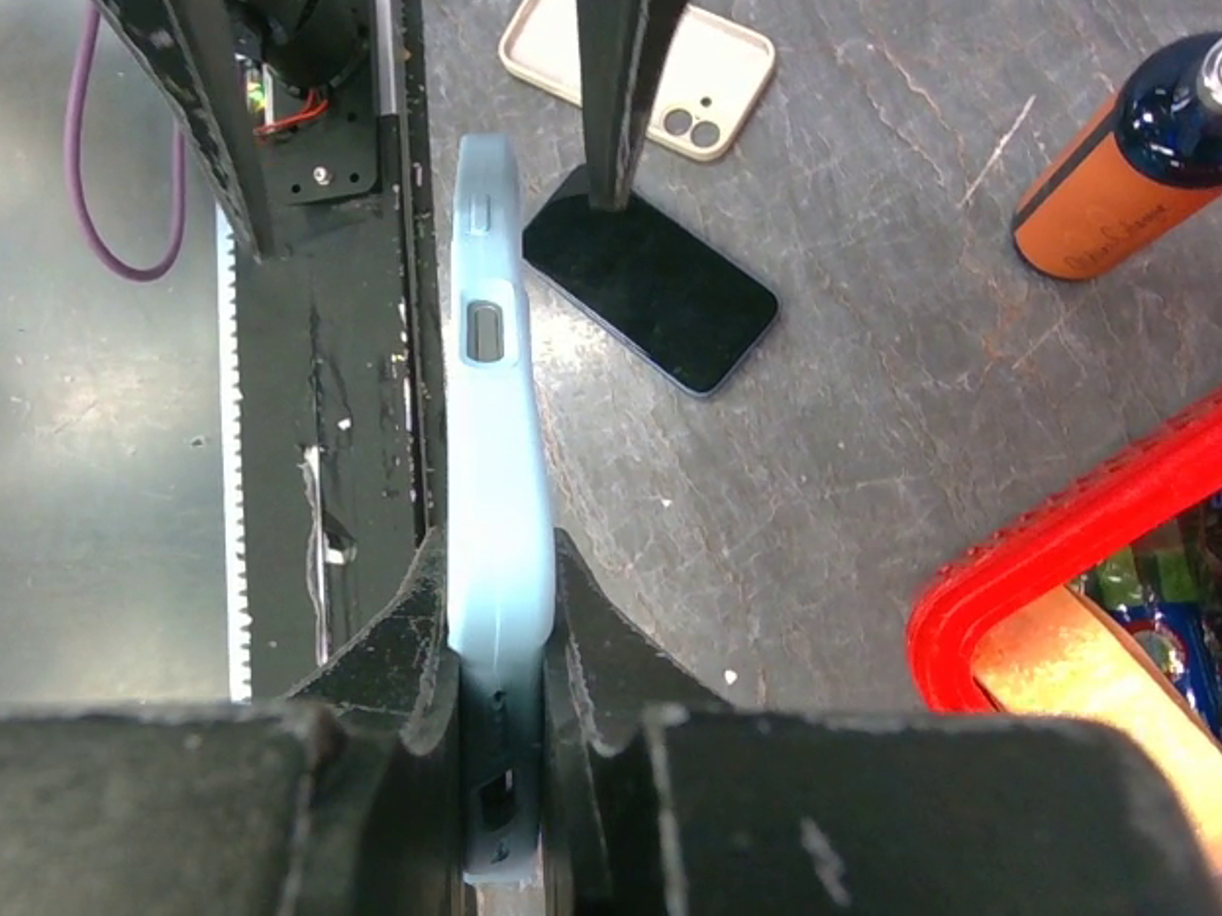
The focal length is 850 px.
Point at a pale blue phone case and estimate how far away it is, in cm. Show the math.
Location: (499, 532)
Edge pixels: (447, 509), (549, 508)
Span in the image = sqrt((549 - 447)**2 + (509 - 508)**2) = 102 px
Real span ~ 1.2 cm
Distance from the camera = focal length * real span / span in the image = 850 * 1.2 / 102 = 10.0 cm
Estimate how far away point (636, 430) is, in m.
0.476
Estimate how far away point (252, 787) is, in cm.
3.6
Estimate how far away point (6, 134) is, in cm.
60.8
